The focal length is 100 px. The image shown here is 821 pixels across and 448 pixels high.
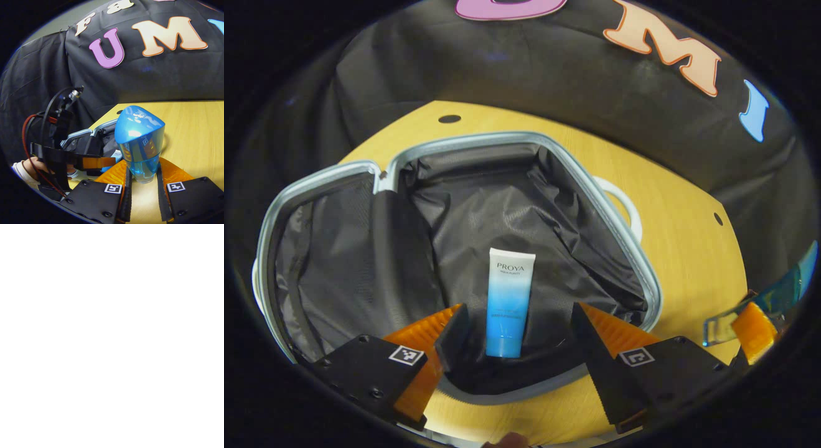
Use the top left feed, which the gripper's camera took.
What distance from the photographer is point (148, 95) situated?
62.9 cm

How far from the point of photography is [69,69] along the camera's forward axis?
41.05 inches

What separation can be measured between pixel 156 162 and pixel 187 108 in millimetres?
496

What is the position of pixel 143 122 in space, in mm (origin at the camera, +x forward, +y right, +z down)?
(66, 22, 8)

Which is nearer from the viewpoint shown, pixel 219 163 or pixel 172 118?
pixel 219 163

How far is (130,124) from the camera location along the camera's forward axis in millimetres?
68

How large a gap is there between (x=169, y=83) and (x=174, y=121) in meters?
0.268

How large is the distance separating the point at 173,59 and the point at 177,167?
562mm

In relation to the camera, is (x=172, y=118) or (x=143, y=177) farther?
(x=172, y=118)

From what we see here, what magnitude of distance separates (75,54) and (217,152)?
4.301 feet

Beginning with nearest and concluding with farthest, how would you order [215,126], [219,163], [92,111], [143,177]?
[143,177] → [219,163] → [215,126] → [92,111]

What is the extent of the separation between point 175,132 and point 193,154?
138 mm

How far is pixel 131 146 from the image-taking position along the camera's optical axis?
6.3 cm

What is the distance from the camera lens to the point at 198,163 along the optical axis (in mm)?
173

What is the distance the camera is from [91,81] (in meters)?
0.899

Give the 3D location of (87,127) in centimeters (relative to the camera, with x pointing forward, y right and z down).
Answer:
(125.5, -31.6, 21.4)

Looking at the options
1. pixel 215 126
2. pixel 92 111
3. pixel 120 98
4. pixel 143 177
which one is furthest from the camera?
pixel 92 111

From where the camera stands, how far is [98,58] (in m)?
0.710

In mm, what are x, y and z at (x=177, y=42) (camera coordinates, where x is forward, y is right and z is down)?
(322, 294, -432)

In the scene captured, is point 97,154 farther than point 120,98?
No

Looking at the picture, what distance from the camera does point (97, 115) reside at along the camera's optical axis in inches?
45.35

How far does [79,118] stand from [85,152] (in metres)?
0.926

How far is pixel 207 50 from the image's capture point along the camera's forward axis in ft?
0.769
